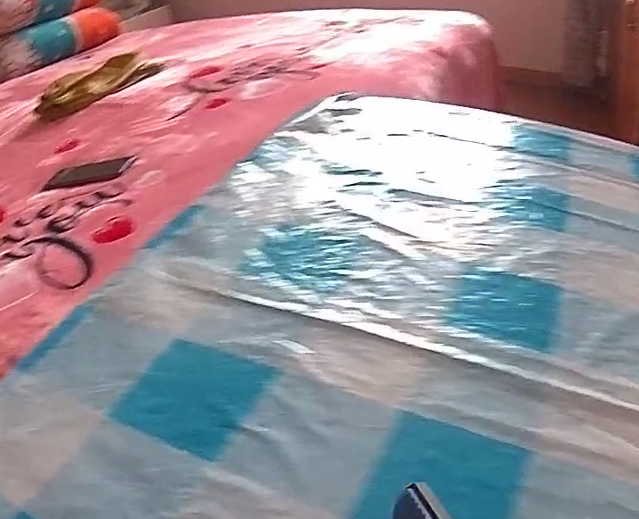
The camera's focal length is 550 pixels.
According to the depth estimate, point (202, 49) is 1396 millimetres from the camera.
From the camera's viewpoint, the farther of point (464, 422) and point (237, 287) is point (237, 287).
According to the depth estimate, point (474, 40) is 1405 millimetres from the camera.
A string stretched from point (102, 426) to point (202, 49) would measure 1363 millimetres.
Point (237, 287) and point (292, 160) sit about 155 millimetres from each other.
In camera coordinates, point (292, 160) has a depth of 413 millimetres.
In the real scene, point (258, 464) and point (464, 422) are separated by 84 millimetres, point to point.
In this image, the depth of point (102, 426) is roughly 213 millimetres.
